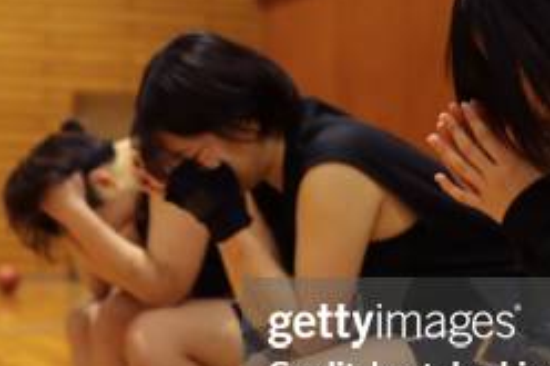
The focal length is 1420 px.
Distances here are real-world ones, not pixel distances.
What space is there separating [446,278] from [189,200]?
14.9 inches

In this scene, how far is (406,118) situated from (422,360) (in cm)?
773

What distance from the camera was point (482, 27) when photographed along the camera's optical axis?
1390mm

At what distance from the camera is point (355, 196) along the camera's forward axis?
1937mm

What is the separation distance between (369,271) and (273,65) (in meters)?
0.36

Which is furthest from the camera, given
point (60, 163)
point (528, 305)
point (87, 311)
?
point (87, 311)

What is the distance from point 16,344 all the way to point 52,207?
12.6 ft

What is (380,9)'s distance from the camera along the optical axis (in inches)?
393

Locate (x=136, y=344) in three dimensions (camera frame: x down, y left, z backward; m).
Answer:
(0.29, 0.25, -2.52)

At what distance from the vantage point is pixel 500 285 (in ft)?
6.62

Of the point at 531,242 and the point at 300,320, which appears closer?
the point at 531,242

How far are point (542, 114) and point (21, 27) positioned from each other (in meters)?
10.2

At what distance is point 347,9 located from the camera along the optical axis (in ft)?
34.3

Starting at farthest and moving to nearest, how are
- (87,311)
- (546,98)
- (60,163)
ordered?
(87,311), (60,163), (546,98)

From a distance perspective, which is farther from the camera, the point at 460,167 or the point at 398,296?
the point at 398,296

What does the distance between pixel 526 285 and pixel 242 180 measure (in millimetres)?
437

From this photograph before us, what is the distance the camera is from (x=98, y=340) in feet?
9.08

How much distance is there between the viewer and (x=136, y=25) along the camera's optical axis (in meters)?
11.6

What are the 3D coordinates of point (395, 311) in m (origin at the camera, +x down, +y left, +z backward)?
(0.18, -0.17, -2.01)

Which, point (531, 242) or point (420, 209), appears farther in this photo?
point (420, 209)

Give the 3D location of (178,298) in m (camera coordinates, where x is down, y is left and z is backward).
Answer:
(0.21, 0.18, -2.60)

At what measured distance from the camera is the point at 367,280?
6.58ft

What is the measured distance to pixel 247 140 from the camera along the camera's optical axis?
2.10m
